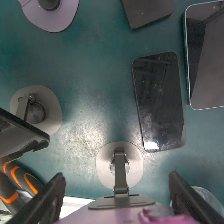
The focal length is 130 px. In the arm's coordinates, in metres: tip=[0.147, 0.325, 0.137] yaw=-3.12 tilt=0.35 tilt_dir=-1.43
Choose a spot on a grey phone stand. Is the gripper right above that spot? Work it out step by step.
Grey phone stand: pixel (119, 165)
Where the gripper would land: (117, 128)
Offset right in the picture ≈ 0.002 m
Offset up in the picture ≈ -0.044 m
Picture right, in the arm's axes = (cos(yaw), sin(yaw)) = (cos(-3.12), sin(-3.12)) = (-1.000, -0.022)
Picture up, in the arm's axes = (-sin(yaw), cos(yaw)) = (0.022, -1.000)
Move = offset right × picture right + offset up × picture up = 0.002 × (-1.000, -0.022) + (-0.044) × (0.022, -1.000) = (-0.003, 0.044) m
New position = tip + move = (0.147, 0.325) + (-0.003, 0.044) = (0.144, 0.369) m
Distance to move = √((-0.003)² + 0.044²) = 0.044 m
Lined up (within 0.02 m)? 0.044 ≥ 0.02, so no
